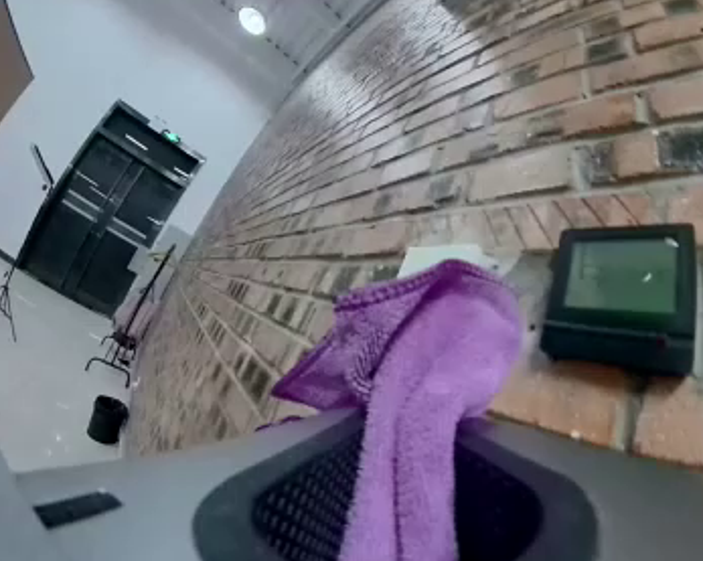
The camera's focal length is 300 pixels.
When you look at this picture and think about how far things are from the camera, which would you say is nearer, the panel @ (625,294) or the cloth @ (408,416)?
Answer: cloth
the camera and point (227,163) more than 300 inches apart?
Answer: Nope
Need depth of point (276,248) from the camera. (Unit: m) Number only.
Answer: 0.737
